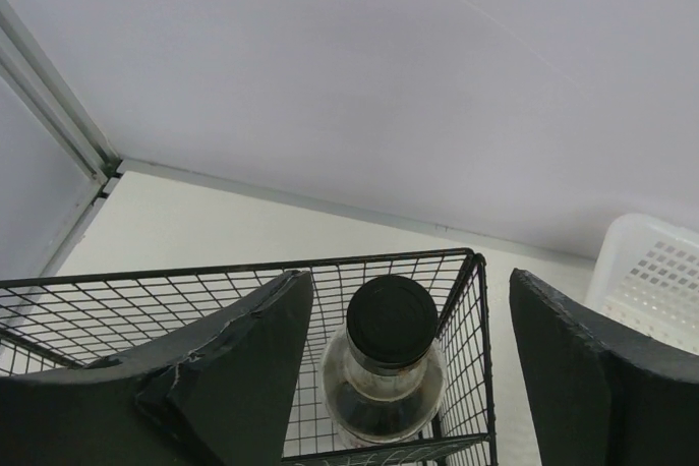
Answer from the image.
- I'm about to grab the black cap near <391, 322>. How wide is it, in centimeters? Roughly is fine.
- 3 centimeters
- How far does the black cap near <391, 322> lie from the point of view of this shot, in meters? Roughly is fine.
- 0.15 meters
